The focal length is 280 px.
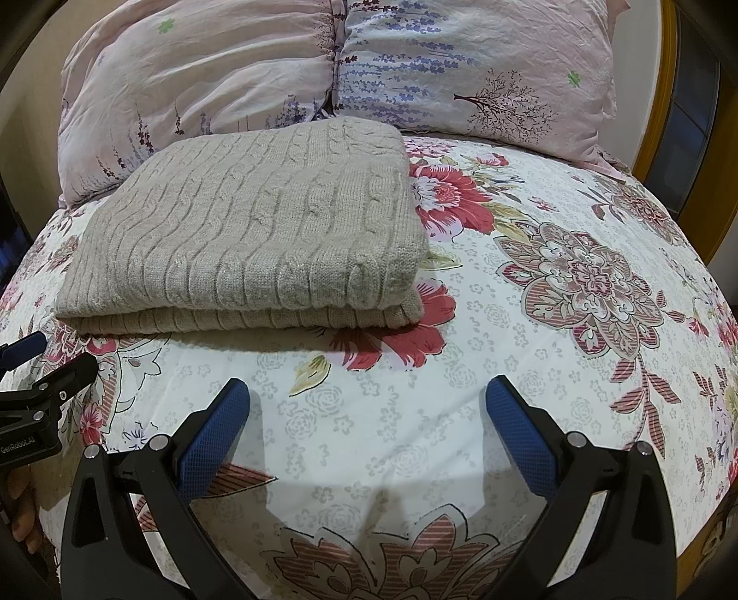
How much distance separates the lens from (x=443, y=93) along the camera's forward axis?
0.269m

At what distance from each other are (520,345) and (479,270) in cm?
5.4

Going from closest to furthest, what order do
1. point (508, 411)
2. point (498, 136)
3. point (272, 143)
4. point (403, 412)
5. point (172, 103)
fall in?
point (508, 411) < point (403, 412) < point (272, 143) < point (172, 103) < point (498, 136)

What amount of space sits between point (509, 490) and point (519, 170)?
0.313 m

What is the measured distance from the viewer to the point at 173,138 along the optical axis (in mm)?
258

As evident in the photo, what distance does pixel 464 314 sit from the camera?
0.139 meters

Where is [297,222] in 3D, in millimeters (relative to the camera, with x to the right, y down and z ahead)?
(-32, -35, 122)

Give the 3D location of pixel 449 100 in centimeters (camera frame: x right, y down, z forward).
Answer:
(9.9, -24.4, 27.6)

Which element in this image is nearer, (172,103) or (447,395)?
(447,395)

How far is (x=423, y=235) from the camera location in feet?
0.330

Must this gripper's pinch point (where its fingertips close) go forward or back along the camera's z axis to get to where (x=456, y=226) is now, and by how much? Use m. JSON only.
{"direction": "forward", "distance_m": 0.061}

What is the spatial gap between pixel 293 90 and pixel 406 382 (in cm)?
33.1

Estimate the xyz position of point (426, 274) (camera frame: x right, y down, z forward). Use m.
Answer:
(0.033, -0.014, 0.158)

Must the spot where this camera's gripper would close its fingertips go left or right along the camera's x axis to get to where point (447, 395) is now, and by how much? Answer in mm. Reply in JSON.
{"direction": "right", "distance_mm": 32}

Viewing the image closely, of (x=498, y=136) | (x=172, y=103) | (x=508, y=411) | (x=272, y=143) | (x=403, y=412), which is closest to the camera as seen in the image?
(x=508, y=411)

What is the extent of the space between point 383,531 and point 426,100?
0.387 m

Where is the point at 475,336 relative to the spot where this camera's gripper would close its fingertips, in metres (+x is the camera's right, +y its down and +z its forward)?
(0.050, -0.019, 0.000)

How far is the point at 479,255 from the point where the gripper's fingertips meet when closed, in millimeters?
102

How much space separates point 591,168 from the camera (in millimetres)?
314

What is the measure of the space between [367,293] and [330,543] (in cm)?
9.4

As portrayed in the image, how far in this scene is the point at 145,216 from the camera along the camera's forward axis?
12.3 centimetres

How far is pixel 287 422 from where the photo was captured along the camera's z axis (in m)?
0.104

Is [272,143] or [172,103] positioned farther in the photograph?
[172,103]

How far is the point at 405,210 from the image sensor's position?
11.0cm

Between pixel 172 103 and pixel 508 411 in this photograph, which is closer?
pixel 508 411

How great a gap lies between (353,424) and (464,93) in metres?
0.364

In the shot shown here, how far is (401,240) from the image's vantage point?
98 mm
